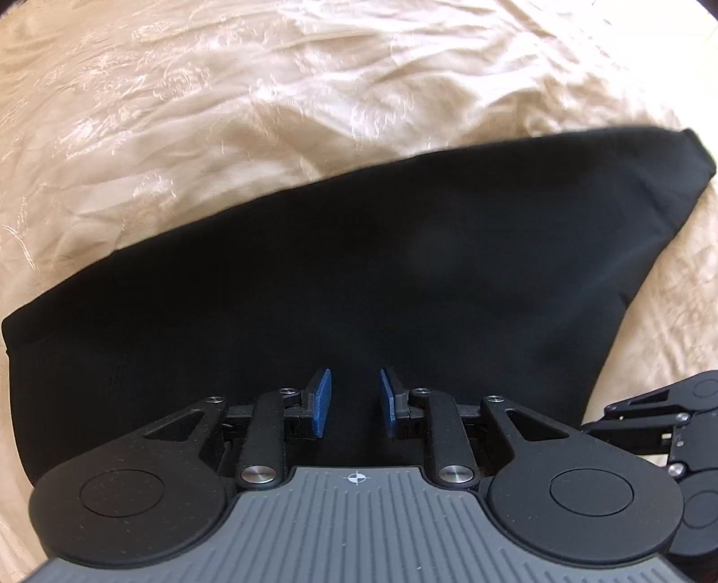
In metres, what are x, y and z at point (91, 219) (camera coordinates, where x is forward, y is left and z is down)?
(0.165, 0.177, -0.053)

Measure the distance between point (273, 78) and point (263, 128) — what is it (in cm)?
5.8

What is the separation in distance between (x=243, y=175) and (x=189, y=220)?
1.67 inches

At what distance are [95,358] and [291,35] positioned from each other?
0.967ft

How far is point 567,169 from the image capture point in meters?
0.21

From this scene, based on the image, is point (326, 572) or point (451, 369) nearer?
point (326, 572)

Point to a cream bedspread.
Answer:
(202,112)

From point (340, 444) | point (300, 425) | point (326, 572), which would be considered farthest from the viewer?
point (340, 444)

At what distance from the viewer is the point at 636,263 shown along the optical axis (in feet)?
0.64

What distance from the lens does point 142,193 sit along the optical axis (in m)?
0.17

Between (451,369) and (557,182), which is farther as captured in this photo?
(557,182)

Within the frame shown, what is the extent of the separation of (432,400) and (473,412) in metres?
0.01

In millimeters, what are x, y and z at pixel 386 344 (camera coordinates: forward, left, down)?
(166, -15, 24)

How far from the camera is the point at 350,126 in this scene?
19.6 centimetres

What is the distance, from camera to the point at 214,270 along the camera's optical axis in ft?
0.54

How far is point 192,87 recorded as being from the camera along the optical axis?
20.2 centimetres

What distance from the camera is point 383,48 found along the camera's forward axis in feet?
0.73

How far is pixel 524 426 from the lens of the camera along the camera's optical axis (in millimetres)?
78
